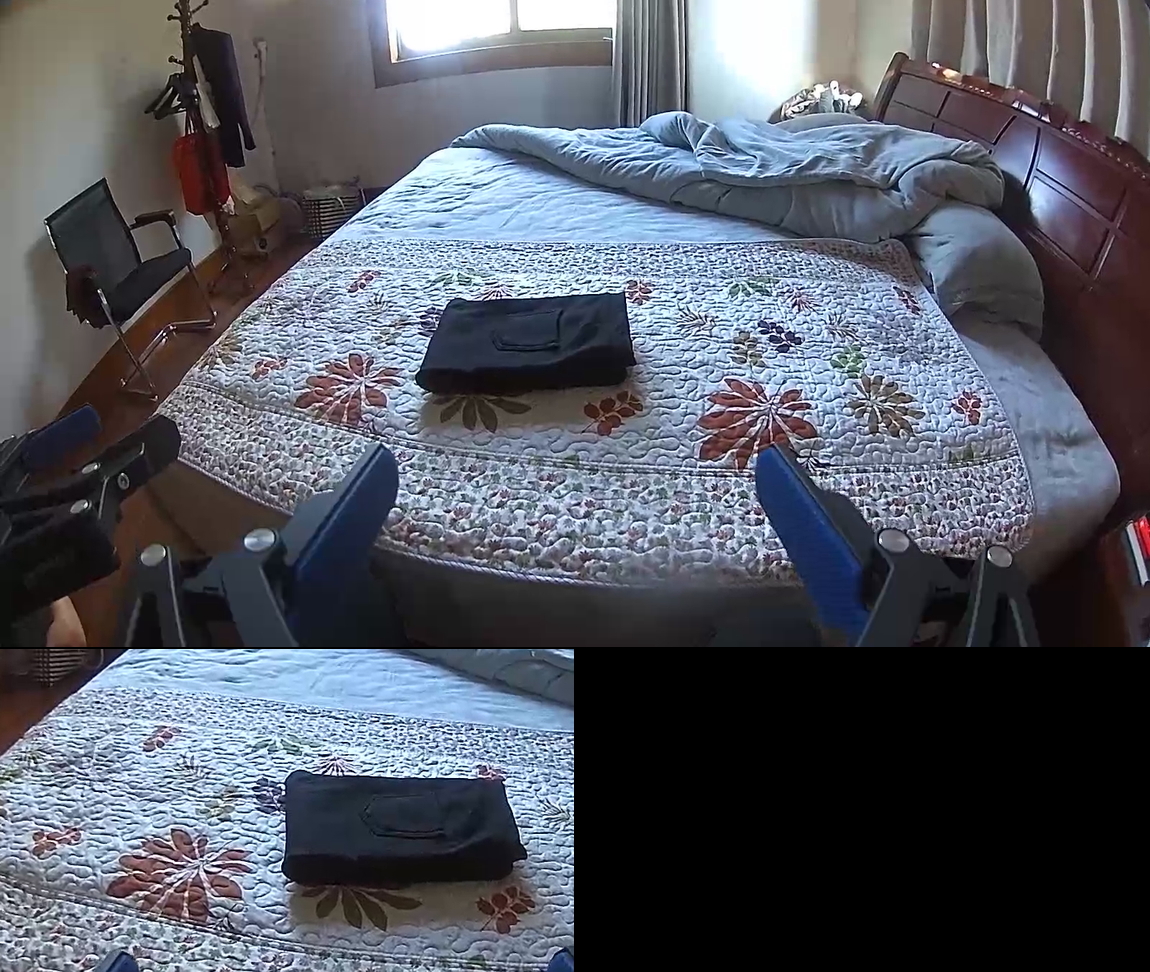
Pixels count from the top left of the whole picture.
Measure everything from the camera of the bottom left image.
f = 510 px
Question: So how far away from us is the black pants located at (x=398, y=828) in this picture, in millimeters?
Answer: 654

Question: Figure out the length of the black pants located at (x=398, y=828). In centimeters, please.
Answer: 30.9

